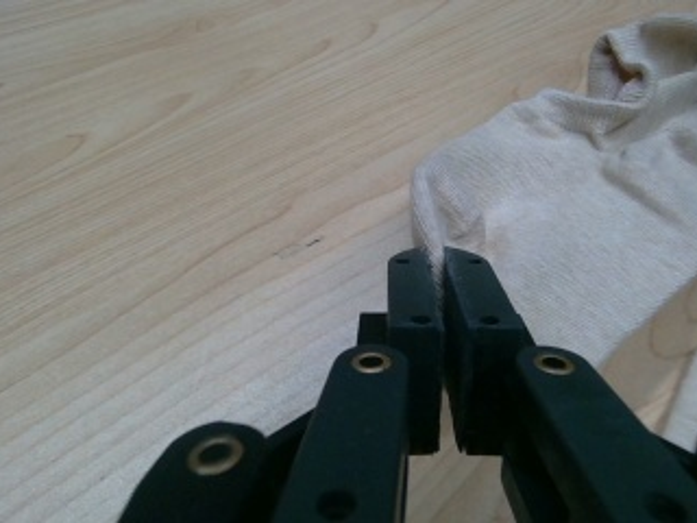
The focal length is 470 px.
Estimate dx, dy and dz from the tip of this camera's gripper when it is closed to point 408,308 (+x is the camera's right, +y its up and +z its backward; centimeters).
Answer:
(-0.9, -0.6, 2.7)

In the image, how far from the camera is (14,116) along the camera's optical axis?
9.05 inches

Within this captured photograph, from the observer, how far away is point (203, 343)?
0.157 m

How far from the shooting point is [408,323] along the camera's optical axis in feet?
0.256

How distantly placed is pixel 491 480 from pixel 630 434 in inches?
3.33

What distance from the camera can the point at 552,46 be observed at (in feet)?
0.859

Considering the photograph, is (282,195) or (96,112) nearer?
(282,195)

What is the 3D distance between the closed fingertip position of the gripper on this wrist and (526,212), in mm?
47

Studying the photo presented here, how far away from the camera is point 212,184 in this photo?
0.659 ft

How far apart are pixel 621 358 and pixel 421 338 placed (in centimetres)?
10.6

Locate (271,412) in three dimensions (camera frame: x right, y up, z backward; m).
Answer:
(-0.023, -0.045, -0.142)

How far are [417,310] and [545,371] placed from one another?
0.024 metres

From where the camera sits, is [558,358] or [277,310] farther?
[277,310]

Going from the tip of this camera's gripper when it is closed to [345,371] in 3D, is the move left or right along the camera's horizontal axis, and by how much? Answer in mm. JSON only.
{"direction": "left", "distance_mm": 20}

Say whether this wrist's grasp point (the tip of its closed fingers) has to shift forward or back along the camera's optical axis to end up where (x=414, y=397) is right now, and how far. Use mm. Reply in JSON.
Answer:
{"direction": "back", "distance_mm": 32}

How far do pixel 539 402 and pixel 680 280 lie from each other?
0.293 ft

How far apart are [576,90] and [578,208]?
5.12 inches

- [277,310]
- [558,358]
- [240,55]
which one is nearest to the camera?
[558,358]

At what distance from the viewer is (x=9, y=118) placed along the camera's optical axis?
22.9 cm

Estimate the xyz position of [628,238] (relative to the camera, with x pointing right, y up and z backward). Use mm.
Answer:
(81, 7, -130)

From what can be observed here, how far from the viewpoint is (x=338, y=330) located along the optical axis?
0.158 metres

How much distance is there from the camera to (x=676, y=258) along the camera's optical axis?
0.411 ft

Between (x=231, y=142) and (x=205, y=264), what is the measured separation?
68 mm

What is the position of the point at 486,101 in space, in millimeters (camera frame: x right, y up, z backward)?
(69, 80, -232)

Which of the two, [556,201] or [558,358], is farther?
[556,201]

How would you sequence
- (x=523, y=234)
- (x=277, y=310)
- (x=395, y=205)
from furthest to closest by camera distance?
(x=395, y=205), (x=277, y=310), (x=523, y=234)

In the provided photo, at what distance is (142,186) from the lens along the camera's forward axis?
7.90 inches
